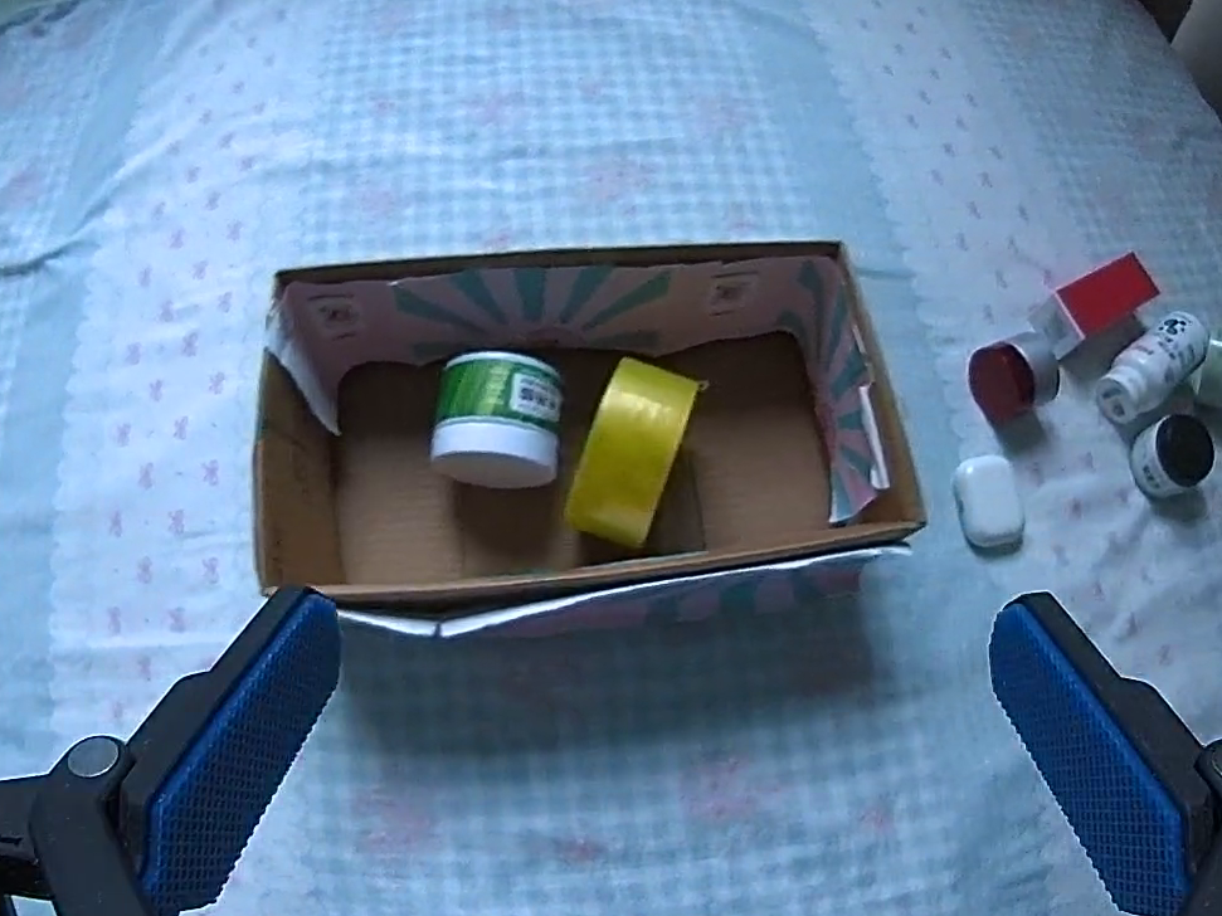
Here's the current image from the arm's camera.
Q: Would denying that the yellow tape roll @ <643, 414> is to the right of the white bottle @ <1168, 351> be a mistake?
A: no
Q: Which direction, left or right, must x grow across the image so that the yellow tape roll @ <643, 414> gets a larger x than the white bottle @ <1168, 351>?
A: left
